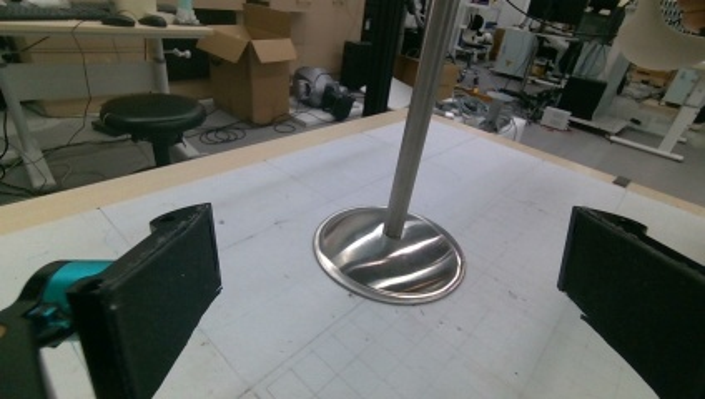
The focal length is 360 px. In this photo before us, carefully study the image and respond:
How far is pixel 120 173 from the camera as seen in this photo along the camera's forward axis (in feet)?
5.297

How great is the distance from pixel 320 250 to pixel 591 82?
3800 mm

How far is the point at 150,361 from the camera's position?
0.200ft

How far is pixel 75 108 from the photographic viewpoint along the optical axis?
77.51 inches

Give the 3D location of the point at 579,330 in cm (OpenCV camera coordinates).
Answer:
(18.8, 10.8, 29.7)

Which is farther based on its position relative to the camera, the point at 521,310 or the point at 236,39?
the point at 236,39

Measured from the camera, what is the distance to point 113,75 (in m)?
1.763

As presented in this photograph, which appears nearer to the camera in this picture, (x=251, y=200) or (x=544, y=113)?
(x=251, y=200)

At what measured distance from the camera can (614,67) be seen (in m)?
3.281

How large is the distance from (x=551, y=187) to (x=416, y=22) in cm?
317.1

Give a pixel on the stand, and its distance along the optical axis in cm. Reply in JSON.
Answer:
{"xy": [413, 125], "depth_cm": 28.8}

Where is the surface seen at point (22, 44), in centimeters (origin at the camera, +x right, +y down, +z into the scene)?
(-156.3, -73.7, 170.1)

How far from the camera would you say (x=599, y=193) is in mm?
544

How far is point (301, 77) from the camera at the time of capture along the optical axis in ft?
8.894

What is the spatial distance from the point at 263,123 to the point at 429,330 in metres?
2.284

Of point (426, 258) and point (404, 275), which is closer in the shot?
point (404, 275)

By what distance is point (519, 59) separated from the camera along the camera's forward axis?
3840mm

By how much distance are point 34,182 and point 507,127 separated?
242.6 cm
